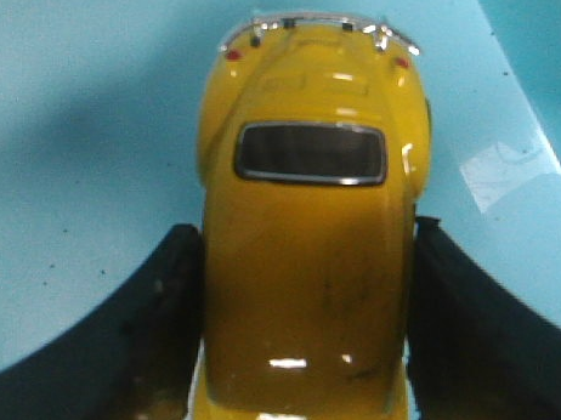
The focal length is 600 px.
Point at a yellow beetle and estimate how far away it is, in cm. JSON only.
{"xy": [316, 125], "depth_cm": 11.2}
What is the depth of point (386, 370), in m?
0.08
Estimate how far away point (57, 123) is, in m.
0.18
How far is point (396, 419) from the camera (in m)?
0.08
